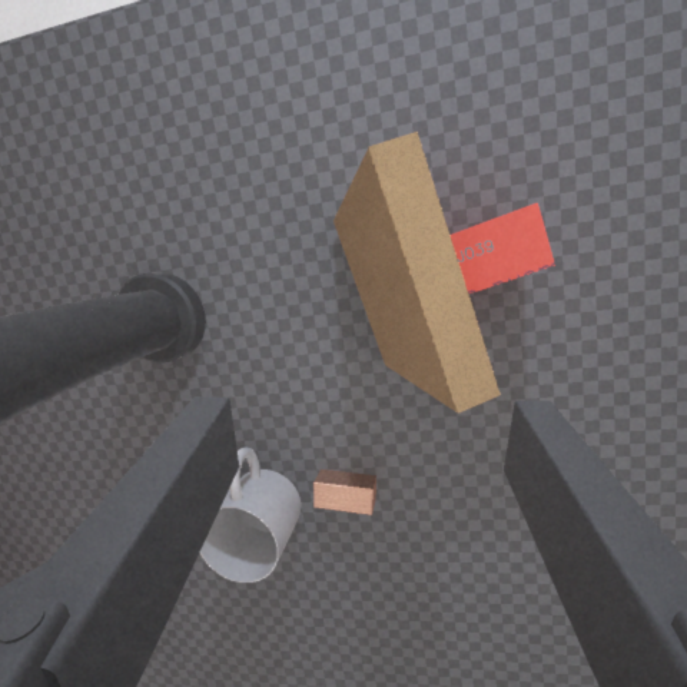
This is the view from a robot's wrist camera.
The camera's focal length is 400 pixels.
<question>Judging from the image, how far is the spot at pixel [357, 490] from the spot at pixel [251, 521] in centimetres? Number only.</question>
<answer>14.7</answer>
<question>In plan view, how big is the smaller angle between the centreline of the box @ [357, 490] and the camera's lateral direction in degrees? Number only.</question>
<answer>1</answer>
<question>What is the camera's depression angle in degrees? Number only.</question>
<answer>71</answer>
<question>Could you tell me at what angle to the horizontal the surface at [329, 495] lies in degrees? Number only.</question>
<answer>0</answer>
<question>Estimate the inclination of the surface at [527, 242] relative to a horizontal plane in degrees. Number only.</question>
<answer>0</answer>
